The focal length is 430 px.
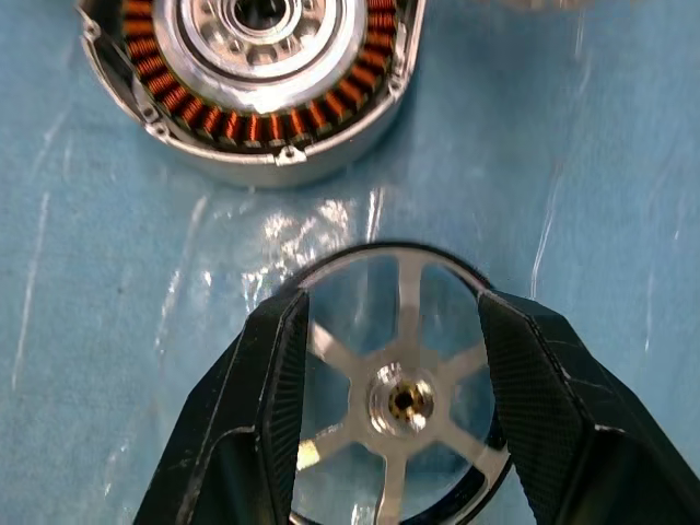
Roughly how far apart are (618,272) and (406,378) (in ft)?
0.28

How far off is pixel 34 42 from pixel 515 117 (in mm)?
163

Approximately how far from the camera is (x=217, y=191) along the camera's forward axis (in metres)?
0.14

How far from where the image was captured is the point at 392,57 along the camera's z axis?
12.1 centimetres

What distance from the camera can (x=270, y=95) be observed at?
118mm

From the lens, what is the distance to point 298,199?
0.459 feet

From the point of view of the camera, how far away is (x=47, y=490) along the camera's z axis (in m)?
0.13

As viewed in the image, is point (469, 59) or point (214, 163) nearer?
point (214, 163)

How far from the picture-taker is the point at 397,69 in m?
0.12

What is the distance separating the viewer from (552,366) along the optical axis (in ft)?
0.23

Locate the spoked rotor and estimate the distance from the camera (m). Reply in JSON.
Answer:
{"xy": [400, 399], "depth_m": 0.116}

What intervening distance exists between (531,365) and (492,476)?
0.187ft

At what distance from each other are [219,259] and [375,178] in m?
0.06

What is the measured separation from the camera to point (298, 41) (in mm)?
120

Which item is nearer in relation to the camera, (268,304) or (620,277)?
(268,304)

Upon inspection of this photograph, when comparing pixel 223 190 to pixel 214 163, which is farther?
pixel 223 190

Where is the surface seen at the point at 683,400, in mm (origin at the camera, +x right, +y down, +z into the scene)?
(111, 44, 140)

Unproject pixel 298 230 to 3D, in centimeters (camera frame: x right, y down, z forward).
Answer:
(-1.4, -1.1, 13.9)
